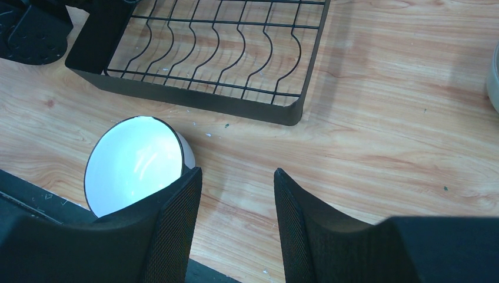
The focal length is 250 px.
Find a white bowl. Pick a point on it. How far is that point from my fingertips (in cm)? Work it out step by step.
Where the fingertips would meet: pixel (237, 173), depth: about 14.9 cm
White bowl: pixel (140, 154), depth: about 29.6 cm
Forward = object depth - fingertip depth = 29.6 - 14.9 = 14.7 cm
Right of the fingertips: about -11.9 cm
Down from the fingertips: about -0.2 cm
Distance = sqrt(forward^2 + right^2 + down^2) = sqrt(14.7^2 + (-11.9)^2 + (-0.2)^2) = 18.9 cm
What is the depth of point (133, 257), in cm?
6.1
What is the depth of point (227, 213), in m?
0.280
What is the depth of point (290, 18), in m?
0.325
